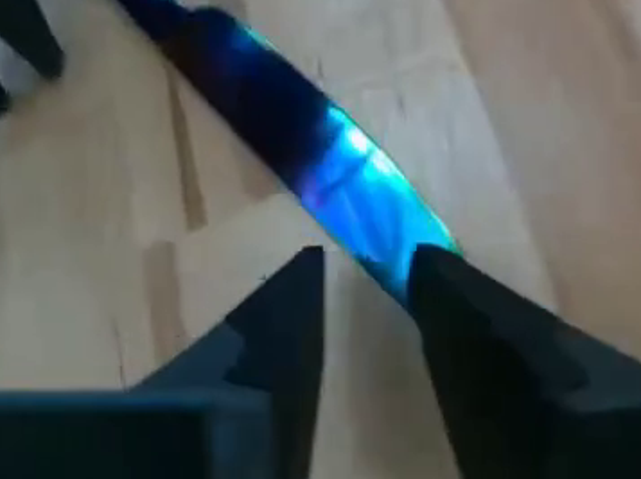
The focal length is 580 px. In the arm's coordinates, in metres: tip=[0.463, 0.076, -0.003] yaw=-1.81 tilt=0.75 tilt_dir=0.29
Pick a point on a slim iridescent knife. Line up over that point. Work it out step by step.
Slim iridescent knife: pixel (349, 183)
Going straight down, the gripper lands at: (388, 274)
Offset right in the image ≈ -0.008 m
Offset up in the image ≈ 0.019 m
Image right, in the arm's axes = (cos(yaw), sin(yaw)) = (cos(-1.81), sin(-1.81)) = (-0.237, -0.972)
Image up, in the arm's axes = (-sin(yaw), cos(yaw)) = (0.972, -0.237)
Move = offset right * image right + offset up * image up = -0.008 * (-0.237, -0.972) + 0.019 * (0.972, -0.237) = (0.020, 0.003) m
Goal = tip + move = (0.463, 0.076) + (0.020, 0.003) = (0.483, 0.079) m
Length of the move = sqrt(0.020^2 + 0.003^2) = 0.02022 m
Lined up already (within 0.02 m)? 0.02022 >= 0.02, so no
